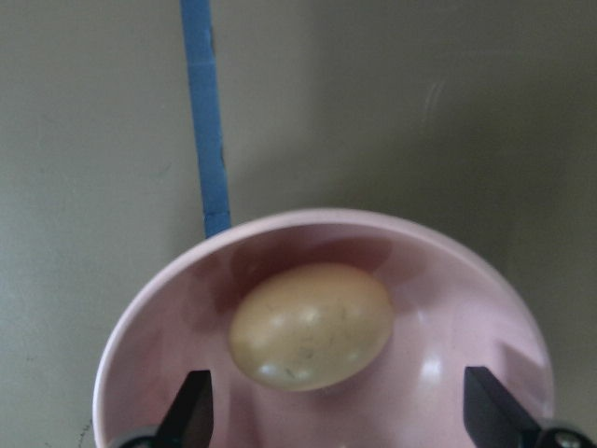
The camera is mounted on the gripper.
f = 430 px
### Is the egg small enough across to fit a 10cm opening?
yep

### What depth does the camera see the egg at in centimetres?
14.3

